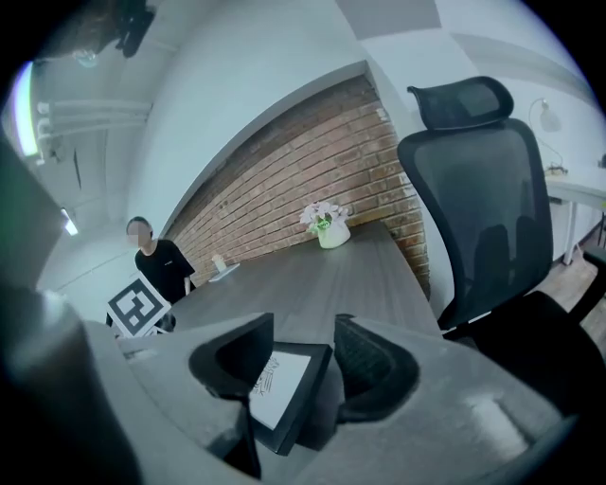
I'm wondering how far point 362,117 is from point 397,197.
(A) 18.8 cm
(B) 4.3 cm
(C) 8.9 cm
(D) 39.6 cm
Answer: D
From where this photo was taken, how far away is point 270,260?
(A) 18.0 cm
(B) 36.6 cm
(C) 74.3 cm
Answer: C
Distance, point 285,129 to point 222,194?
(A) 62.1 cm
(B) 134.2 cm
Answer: A
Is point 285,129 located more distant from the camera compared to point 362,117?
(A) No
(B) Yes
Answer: B
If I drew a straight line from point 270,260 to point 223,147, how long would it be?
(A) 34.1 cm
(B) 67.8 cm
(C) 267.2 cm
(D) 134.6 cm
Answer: B
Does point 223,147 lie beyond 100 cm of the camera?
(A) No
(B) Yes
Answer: A
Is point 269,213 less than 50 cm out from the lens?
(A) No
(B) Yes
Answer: A
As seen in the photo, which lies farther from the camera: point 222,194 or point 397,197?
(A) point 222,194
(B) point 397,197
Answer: A
